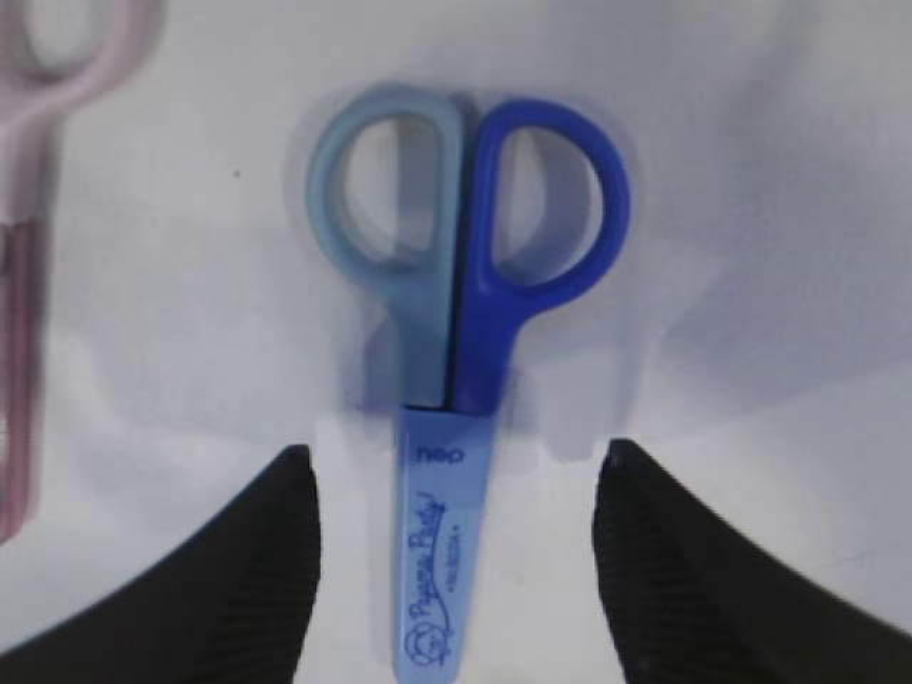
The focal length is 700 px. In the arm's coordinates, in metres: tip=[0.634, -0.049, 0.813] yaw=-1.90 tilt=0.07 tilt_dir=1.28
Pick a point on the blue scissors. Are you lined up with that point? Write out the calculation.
Blue scissors: at (458, 312)
Going straight down, the gripper lands at: (454, 438)
Offset right in the picture ≈ 0.000 m
Offset up in the picture ≈ 0.023 m
Picture right, in the arm's axes = (cos(yaw), sin(yaw)) = (cos(-1.90), sin(-1.90)) = (-0.323, -0.946)
Picture up, in the arm's axes = (-sin(yaw), cos(yaw)) = (0.946, -0.323)
Move = offset right × picture right + offset up × picture up = 0.000 × (-0.323, -0.946) + 0.023 × (0.946, -0.323) = (0.022, -0.007) m
Target = tip + move = (0.634, -0.049) + (0.022, -0.007) = (0.656, -0.056) m
Length of the move = √(0.022² + (-0.007)²) = 0.023 m
Lined up (within 0.02 m)? 0.023 ≥ 0.02, so no
